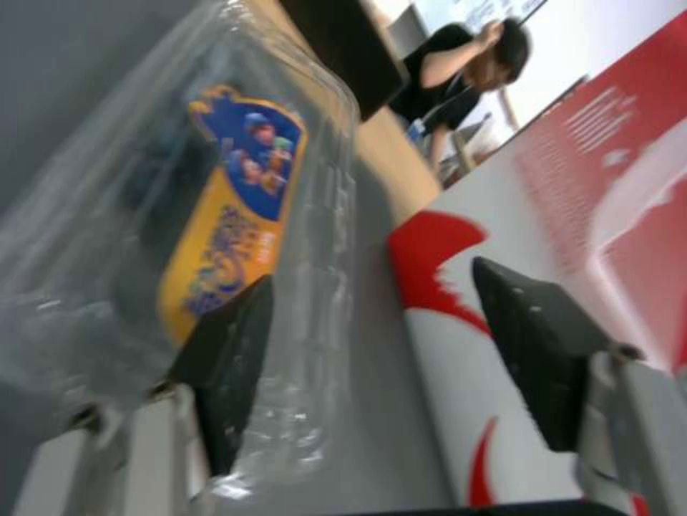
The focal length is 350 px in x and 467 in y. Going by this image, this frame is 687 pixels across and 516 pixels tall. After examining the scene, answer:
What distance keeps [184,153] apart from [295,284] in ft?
0.29

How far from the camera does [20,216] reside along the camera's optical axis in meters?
0.12

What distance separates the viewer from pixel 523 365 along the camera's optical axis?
10.9 centimetres

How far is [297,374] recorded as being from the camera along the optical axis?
0.20 m

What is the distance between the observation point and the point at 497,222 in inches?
11.70

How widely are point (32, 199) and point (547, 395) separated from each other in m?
0.18

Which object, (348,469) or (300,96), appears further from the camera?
(300,96)

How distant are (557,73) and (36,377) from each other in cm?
317.5

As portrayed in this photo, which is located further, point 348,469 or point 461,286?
point 461,286

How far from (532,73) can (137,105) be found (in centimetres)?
301.5

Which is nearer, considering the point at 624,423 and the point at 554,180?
the point at 624,423

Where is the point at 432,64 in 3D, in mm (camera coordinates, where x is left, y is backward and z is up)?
(-423, -1617, 693)

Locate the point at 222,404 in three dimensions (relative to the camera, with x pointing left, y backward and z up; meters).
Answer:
(0.031, -0.091, -0.028)

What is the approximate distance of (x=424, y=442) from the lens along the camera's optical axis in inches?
11.27

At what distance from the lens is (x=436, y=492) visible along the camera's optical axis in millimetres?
272

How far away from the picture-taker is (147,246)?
0.16m

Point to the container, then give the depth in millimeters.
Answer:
(215, 236), 144 millimeters

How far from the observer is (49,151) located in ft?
0.45
